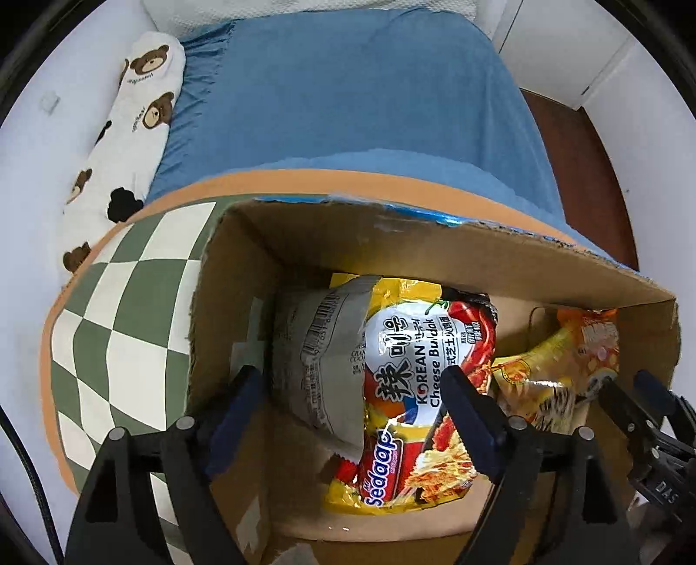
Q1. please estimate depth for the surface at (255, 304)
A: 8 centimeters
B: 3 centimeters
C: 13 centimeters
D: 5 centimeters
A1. C

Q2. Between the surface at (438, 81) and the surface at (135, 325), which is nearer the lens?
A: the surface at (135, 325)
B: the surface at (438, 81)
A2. A

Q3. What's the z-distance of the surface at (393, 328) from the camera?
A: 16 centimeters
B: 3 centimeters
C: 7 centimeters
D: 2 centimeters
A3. A

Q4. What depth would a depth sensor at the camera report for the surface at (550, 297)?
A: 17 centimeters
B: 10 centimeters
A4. A

